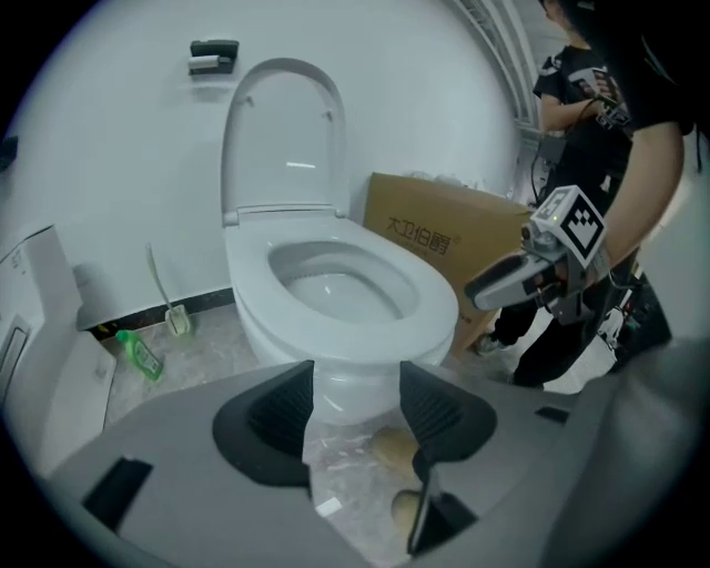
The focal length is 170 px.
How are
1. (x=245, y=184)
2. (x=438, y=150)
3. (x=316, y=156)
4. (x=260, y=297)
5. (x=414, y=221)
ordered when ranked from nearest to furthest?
(x=260, y=297)
(x=245, y=184)
(x=316, y=156)
(x=414, y=221)
(x=438, y=150)

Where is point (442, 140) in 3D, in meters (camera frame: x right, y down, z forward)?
(0.654, -1.108, 0.984)

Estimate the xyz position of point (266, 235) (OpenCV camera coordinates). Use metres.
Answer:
(-0.208, -0.108, 0.349)

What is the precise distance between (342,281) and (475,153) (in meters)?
2.054

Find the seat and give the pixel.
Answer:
(433, 306)

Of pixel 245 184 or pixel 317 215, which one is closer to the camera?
pixel 245 184

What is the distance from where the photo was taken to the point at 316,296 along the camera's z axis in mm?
476

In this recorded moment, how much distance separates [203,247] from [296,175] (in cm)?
51.2

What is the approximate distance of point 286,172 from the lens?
42.7 cm

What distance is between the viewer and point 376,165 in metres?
0.833

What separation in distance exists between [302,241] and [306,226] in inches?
2.66

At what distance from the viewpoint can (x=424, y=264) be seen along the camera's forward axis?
31.4 centimetres

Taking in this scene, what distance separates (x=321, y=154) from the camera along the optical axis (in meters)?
0.464

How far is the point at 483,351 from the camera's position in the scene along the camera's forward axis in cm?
68.3

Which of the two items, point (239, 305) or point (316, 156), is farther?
point (316, 156)

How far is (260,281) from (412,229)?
2.205 feet

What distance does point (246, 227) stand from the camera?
35.7cm

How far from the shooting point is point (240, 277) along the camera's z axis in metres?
0.203
